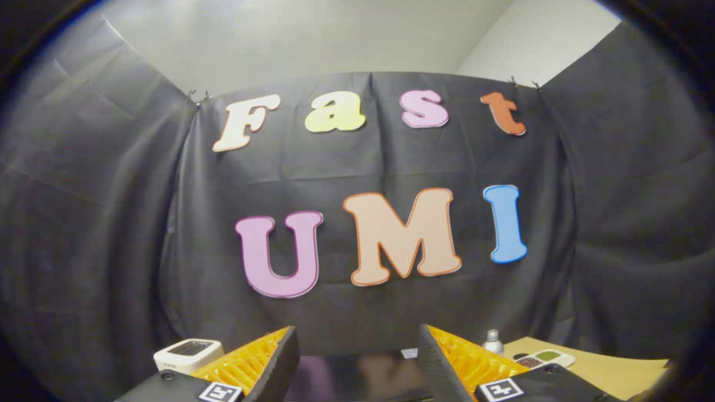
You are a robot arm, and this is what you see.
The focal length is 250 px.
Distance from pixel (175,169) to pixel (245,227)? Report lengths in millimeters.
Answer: Roughly 489 millimeters in a straight line.
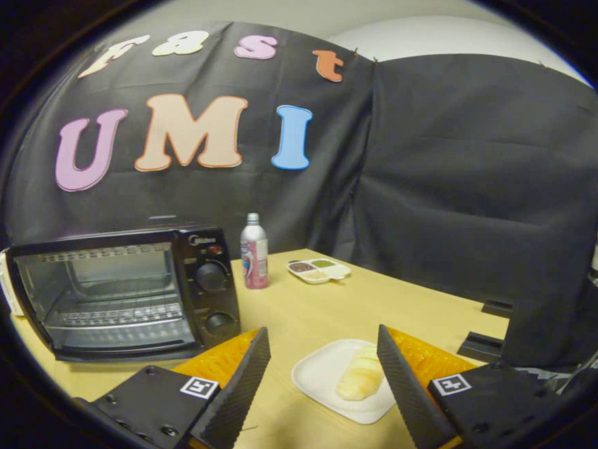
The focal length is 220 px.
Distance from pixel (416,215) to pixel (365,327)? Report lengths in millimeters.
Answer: Roughly 691 millimeters in a straight line.
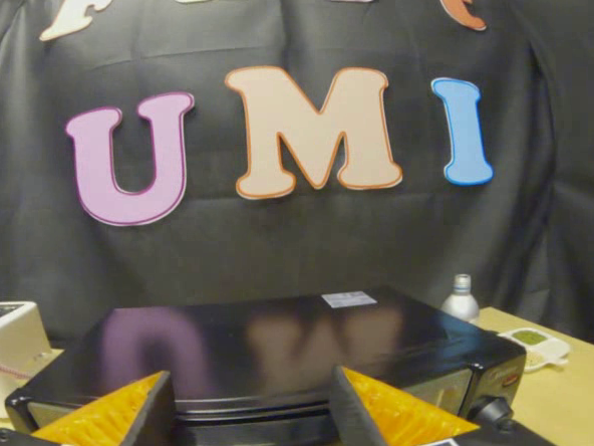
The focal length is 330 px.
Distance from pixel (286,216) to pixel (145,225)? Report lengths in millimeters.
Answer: Roughly 281 millimeters in a straight line.
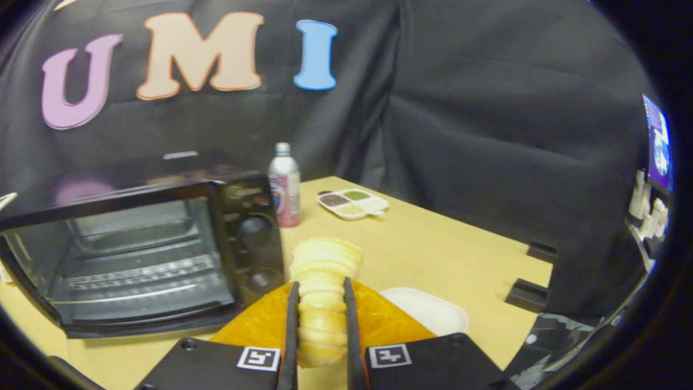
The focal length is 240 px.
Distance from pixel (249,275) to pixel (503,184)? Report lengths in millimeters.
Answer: Roughly 884 millimeters in a straight line.
